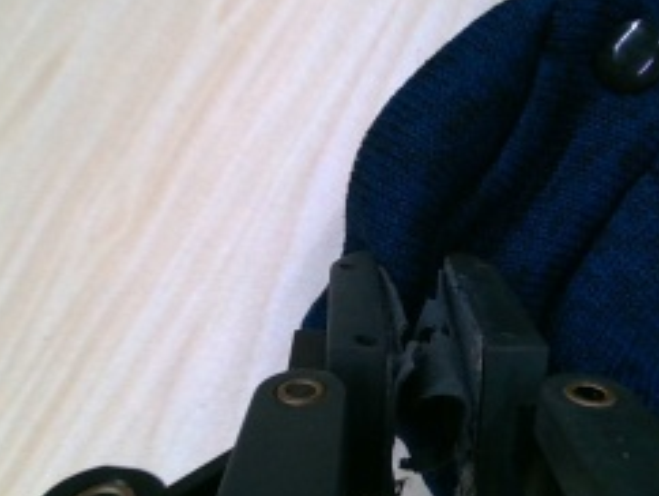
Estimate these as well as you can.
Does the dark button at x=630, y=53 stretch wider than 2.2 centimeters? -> no
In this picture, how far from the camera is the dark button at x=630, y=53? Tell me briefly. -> The z-distance from the camera to the dark button at x=630, y=53 is 11.6 centimeters.
